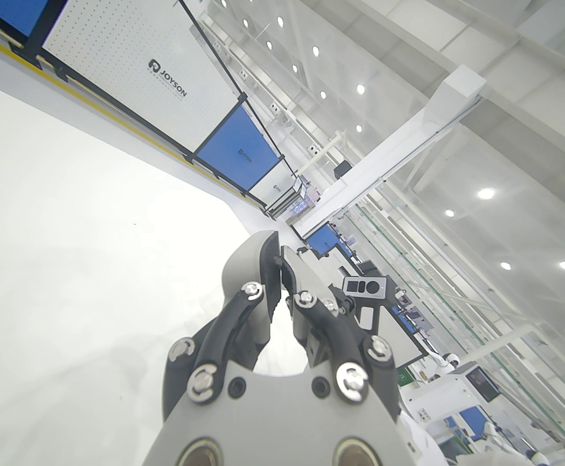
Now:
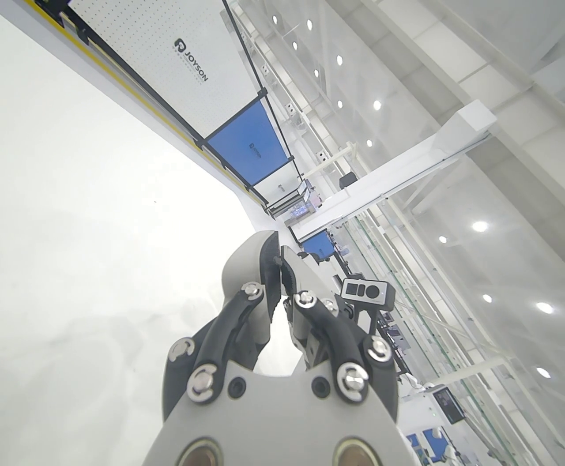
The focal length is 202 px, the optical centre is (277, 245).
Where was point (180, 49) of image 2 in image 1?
[155, 69]
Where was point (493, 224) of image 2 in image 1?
[500, 189]
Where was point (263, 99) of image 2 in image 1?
[244, 103]
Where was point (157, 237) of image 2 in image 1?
[140, 261]
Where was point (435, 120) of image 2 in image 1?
[422, 93]
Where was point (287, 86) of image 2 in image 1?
[268, 87]
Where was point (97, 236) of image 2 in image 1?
[73, 272]
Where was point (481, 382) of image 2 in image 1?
[513, 353]
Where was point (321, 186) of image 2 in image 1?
[317, 180]
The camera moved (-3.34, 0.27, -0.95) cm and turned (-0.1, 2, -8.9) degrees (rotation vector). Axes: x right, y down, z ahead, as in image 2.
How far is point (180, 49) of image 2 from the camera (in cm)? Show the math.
Match in image 1: (155, 69)
Lens distortion: too large to triangulate
Depth by eye ≈ 151.2 cm
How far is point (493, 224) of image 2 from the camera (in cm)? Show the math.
Match in image 1: (500, 189)
Lens distortion: too large to triangulate
Depth by eye ≈ 263.0 cm
